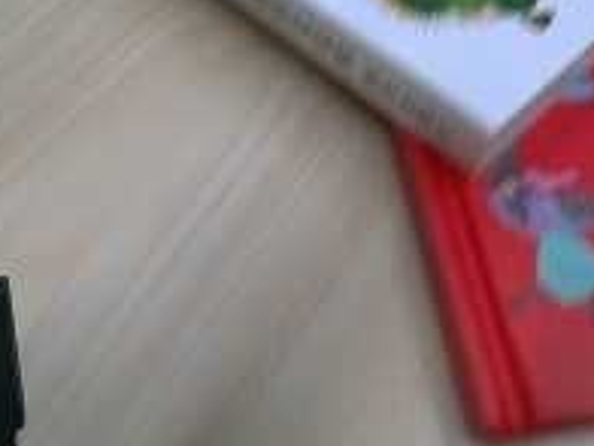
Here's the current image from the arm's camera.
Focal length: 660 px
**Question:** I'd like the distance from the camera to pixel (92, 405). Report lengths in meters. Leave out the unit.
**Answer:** 0.124

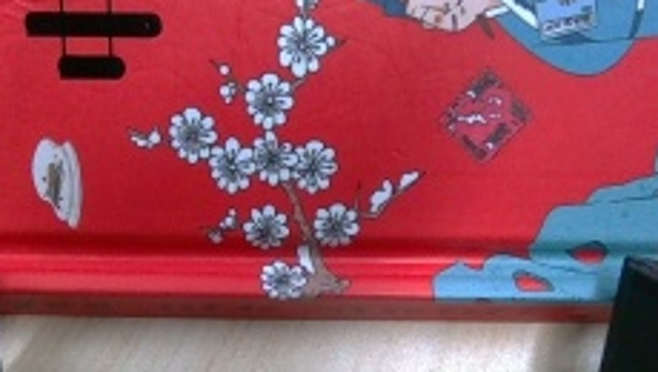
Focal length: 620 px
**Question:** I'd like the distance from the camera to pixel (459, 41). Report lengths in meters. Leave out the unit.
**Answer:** 0.087

